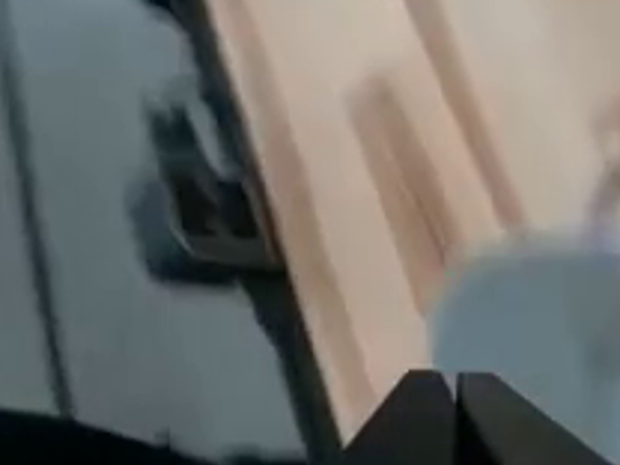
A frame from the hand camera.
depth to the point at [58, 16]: 2.4 metres
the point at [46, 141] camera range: 2.3 metres
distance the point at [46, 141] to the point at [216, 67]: 2.0 metres
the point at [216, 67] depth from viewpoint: 0.5 metres
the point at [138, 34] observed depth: 2.1 metres
